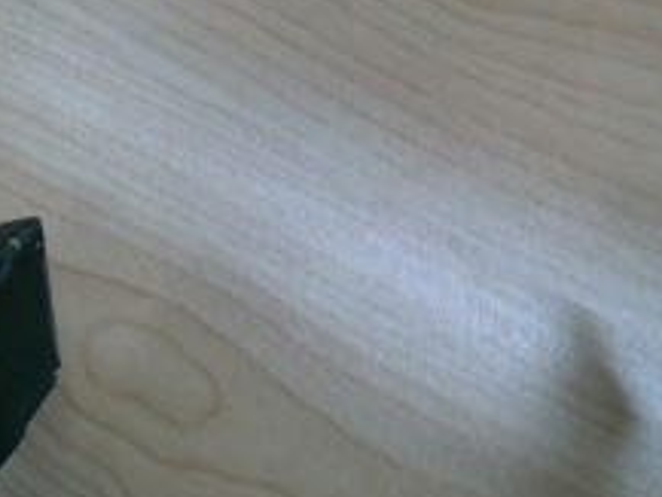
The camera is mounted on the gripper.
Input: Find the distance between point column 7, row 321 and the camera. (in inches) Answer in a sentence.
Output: From the lens, point column 7, row 321 is about 2.9 inches away.
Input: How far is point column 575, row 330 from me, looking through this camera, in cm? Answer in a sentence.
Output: From the lens, point column 575, row 330 is about 11.6 centimeters away.
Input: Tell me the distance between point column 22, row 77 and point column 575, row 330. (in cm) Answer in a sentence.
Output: The actual distance between point column 22, row 77 and point column 575, row 330 is close to 11.4 centimeters.
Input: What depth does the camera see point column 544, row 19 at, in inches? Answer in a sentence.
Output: From the viewpoint of this photo, point column 544, row 19 is 5.3 inches away.
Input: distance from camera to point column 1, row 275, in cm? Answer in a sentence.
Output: Point column 1, row 275 is at a depth of 7.3 centimeters.
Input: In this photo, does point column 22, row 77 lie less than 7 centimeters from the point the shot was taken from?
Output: nope
